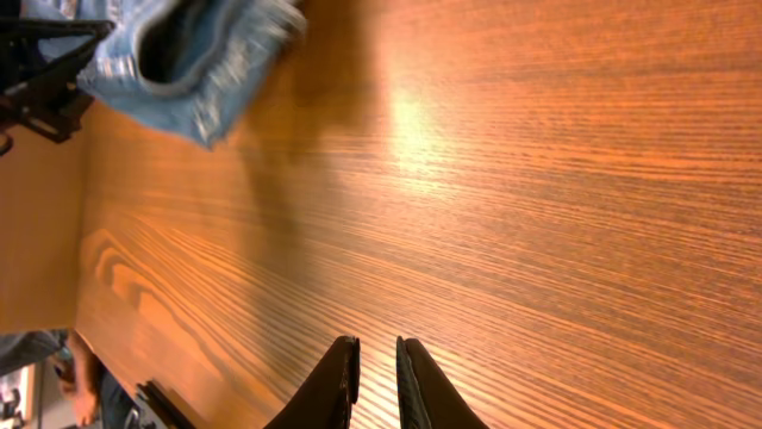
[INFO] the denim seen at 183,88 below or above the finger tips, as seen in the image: above
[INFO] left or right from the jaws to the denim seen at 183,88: left
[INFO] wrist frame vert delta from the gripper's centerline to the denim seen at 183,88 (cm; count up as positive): 3.1
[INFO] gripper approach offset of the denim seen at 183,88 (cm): 27.9
